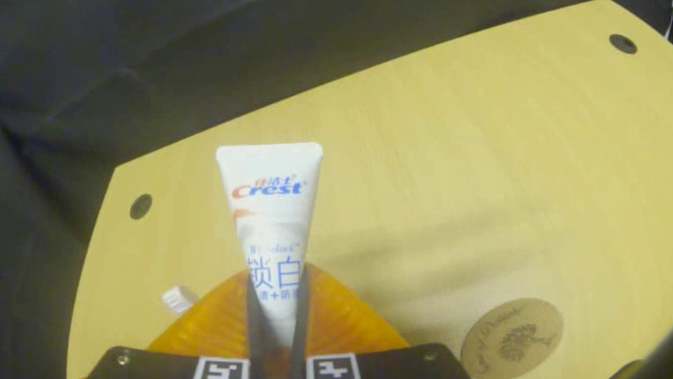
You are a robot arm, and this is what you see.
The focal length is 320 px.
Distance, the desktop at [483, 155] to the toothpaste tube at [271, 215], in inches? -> 11.4 inches.
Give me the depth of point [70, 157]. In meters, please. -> 0.573 meters.
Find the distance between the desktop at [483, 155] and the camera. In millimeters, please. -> 336 millimeters.
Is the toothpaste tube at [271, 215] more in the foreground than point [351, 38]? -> Yes.
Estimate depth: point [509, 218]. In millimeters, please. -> 285 millimeters.
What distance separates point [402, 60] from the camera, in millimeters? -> 489 millimeters.
